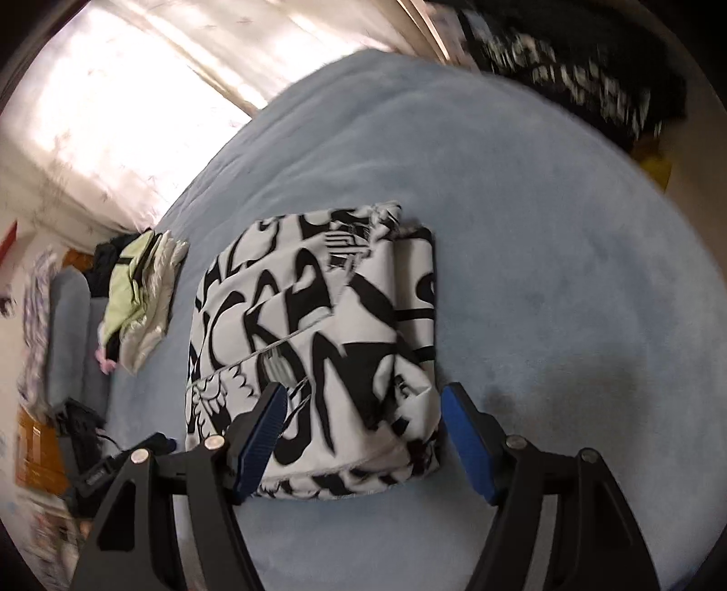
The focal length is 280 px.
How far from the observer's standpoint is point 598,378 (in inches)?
4.70

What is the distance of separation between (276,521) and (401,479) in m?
0.139

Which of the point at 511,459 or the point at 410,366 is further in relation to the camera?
the point at 410,366

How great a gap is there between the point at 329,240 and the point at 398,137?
194mm

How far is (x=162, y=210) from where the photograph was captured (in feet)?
3.686

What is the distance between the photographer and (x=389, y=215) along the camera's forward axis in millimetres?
213

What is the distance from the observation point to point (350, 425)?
0.491 feet

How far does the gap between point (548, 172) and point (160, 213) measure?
64.53 inches

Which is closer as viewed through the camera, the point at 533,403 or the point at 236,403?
the point at 533,403

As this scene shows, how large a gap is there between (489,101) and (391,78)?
0.265m

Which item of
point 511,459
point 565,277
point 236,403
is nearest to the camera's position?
point 511,459

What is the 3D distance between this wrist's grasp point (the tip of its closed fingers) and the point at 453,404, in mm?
45

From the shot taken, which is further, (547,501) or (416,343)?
(416,343)

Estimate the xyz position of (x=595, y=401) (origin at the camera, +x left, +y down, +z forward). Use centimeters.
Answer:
(-13.4, 5.0, 11.5)

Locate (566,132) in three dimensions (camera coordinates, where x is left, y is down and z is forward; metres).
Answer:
(-0.207, -0.189, 0.183)

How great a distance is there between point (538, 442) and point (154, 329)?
67.5cm

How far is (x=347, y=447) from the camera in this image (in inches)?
5.80

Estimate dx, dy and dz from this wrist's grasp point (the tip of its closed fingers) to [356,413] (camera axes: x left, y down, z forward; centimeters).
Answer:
(0.7, 1.9, 2.1)

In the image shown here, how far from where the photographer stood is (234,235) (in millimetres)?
441

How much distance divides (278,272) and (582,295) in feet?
0.808

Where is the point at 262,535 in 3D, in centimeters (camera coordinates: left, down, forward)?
(9.9, 21.2, 19.1)

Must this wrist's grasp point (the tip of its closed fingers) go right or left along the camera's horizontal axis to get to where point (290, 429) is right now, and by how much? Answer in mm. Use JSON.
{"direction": "left", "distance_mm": 57}

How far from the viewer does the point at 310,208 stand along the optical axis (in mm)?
340

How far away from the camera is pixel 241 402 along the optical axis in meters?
0.216

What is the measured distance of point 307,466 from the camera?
167 mm

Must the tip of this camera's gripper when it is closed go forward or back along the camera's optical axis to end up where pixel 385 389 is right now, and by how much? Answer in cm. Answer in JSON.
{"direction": "forward", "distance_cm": 2.7}

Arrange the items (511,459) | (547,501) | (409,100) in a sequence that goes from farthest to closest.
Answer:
(409,100) → (547,501) → (511,459)
